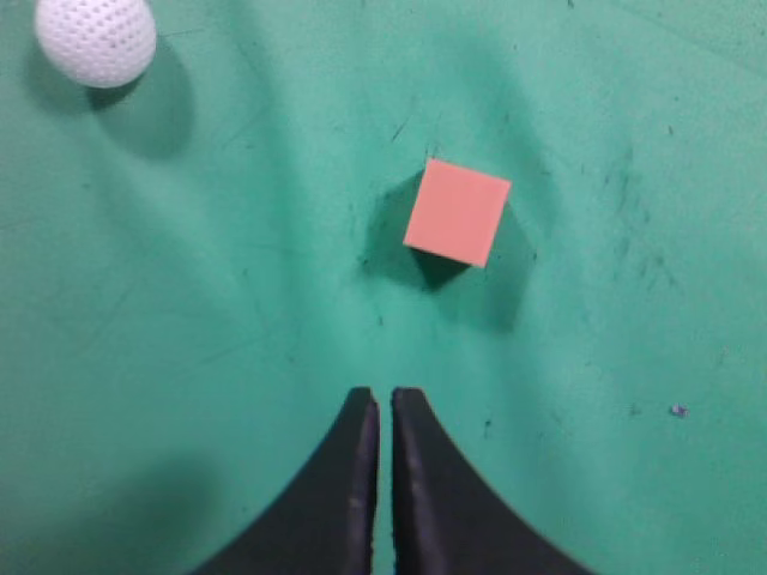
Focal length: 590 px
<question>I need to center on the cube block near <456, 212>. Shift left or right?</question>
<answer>right</answer>
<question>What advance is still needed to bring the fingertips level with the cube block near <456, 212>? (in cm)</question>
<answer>9.9</answer>
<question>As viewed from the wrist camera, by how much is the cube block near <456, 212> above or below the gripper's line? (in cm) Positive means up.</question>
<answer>+0.4</answer>
